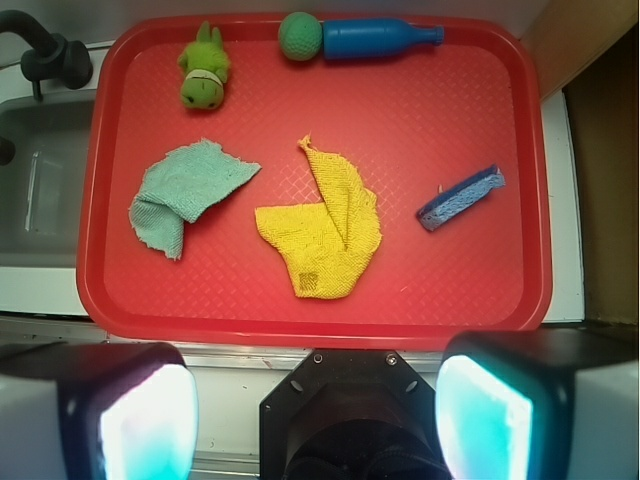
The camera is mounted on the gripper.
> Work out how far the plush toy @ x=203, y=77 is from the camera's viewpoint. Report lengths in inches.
11.1 in.
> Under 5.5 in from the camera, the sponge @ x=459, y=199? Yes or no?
No
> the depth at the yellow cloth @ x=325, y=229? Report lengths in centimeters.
Its depth is about 27.8 cm.
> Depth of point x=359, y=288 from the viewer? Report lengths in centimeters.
It's roughly 28.2 cm from the lens.
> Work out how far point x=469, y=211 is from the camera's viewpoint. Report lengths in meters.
I'd say 0.283 m.
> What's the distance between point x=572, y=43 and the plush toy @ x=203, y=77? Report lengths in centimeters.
approx 30.6 cm
